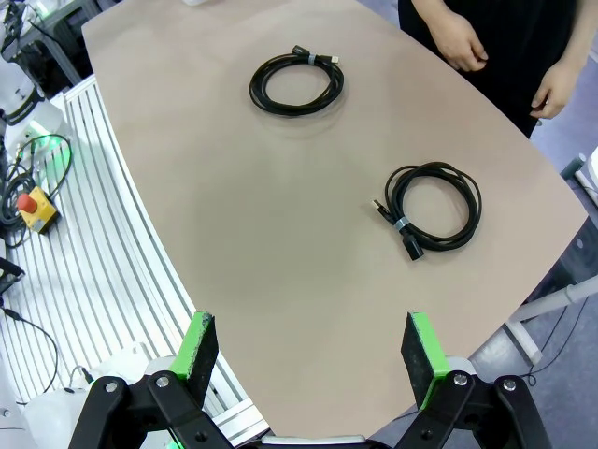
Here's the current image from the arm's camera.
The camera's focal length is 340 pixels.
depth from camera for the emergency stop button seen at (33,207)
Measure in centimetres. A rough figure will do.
58
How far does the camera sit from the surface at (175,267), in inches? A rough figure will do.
17
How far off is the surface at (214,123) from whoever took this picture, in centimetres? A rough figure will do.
52
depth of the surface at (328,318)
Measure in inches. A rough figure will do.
16
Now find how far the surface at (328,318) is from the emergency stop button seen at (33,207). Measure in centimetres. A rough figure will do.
67
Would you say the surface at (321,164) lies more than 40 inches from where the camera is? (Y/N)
N
